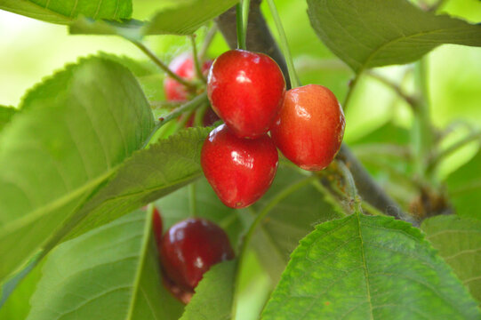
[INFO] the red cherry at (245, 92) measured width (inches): 1
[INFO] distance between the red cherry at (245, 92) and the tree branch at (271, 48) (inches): 2
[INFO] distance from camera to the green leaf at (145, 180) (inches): 9
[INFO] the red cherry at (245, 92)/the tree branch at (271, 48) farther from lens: tree branch
